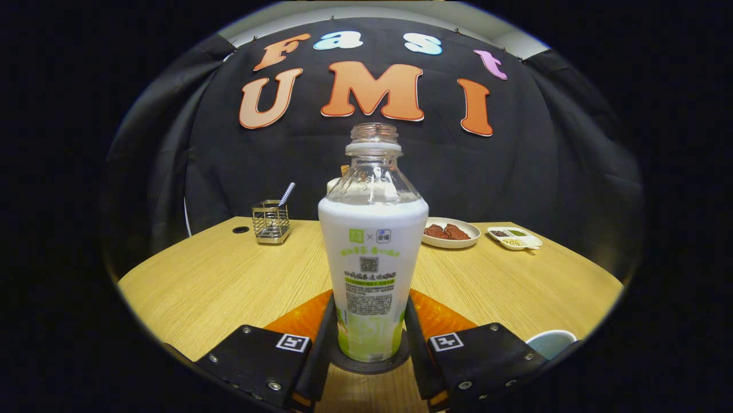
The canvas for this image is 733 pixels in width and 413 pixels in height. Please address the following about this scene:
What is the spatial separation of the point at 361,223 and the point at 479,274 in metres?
0.29

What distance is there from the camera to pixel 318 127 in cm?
53.2

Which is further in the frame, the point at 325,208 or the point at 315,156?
the point at 315,156

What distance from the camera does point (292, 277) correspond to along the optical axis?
25.4 centimetres

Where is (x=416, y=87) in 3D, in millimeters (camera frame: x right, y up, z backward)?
(157, 507, -499)

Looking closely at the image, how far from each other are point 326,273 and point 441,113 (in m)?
0.66

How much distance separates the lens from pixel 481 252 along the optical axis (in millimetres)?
356

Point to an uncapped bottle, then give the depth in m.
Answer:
(372, 269), 0.087 m

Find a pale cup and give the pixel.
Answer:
[551,341]

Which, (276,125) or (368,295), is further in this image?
(276,125)

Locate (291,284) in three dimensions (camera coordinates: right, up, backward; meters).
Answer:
(-0.115, -0.117, -0.236)

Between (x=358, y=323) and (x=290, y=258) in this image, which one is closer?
(x=358, y=323)

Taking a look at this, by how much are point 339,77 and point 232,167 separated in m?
0.56

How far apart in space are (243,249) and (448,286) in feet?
1.31

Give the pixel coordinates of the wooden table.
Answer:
(217, 281)

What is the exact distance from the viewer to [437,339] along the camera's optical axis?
0.214 ft

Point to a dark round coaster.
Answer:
(373, 367)

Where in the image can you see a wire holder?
(271, 221)

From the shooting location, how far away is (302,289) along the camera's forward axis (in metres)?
0.23

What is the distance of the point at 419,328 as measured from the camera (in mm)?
83

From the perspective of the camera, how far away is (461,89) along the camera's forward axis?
507 millimetres

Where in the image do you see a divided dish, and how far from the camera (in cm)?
(514, 238), 39.1 cm

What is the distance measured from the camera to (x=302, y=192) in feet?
1.98
